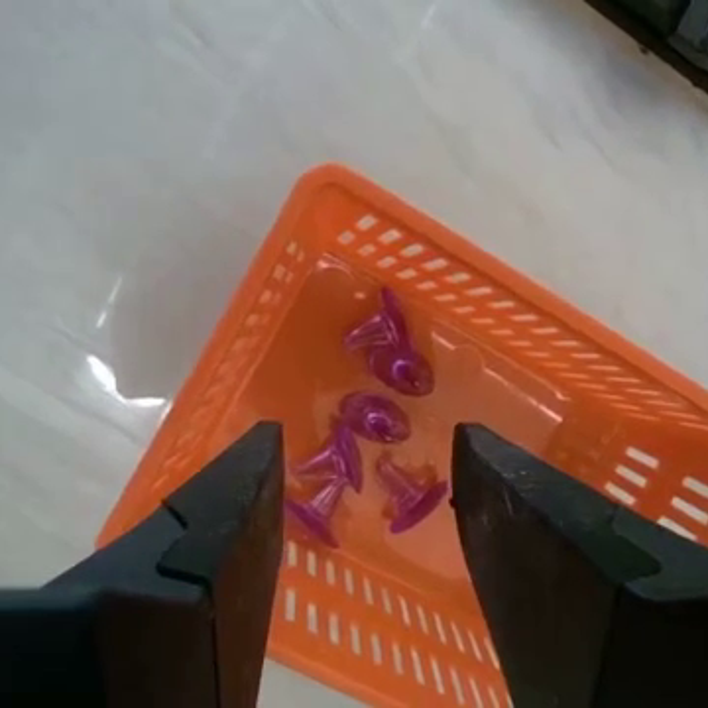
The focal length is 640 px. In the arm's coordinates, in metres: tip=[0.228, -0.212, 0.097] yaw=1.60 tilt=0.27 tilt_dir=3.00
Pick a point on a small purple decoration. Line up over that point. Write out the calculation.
Small purple decoration: at (376, 337)
Where the gripper would land: (341, 378)
Gap right in the picture ≈ 0.011 m
Gap up in the picture ≈ 0.014 m
Picture right, in the arm's axes = (cos(yaw), sin(yaw)) = (cos(1.60), sin(1.60)) = (-0.029, 1.000)
Picture up, in the arm's axes = (-sin(yaw), cos(yaw)) = (-1.000, -0.029)
Move = gap right × picture right + gap up × picture up = 0.011 × (-0.029, 1.000) + 0.014 × (-1.000, -0.029) = (-0.014, 0.011) m
Goal = tip + move = (0.228, -0.212) + (-0.014, 0.011) = (0.214, -0.201) m
Length of the move = √((-0.014)² + 0.011²) = 0.018 m
Lined up before the move (within 0.02 m)? 0.018 < 0.02, so yes
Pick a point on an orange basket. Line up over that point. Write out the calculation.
Orange basket: at (376, 628)
Where the gripper would land: (341, 378)
Gap right in the picture ≈ 0.009 m
Gap up in the picture ≈ -0.071 m
Picture right, in the arm's axes = (cos(yaw), sin(yaw)) = (cos(1.60), sin(1.60)) = (-0.029, 1.000)
Picture up, in the arm's axes = (-sin(yaw), cos(yaw)) = (-1.000, -0.029)
Move = gap right × picture right + gap up × picture up = 0.009 × (-0.029, 1.000) + (-0.071) × (-1.000, -0.029) = (0.071, 0.011) m
Goal = tip + move = (0.228, -0.212) + (0.071, 0.011) = (0.299, -0.201) m
Length of the move = √(0.071² + 0.011²) = 0.072 m
Lined up before the move (within 0.02 m)? 0.072 ≥ 0.02, so no
